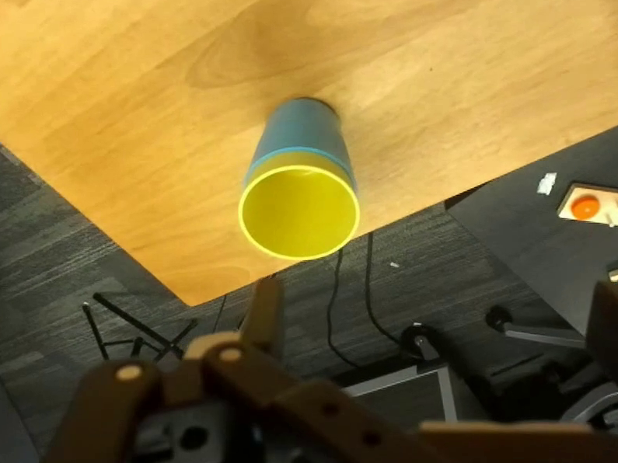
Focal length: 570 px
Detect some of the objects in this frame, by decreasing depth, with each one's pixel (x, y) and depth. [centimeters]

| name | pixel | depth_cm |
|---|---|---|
| orange disc | [584, 207] | 79.2 |
| yellow cup | [298, 206] | 40.8 |
| blue cup | [309, 125] | 38.7 |

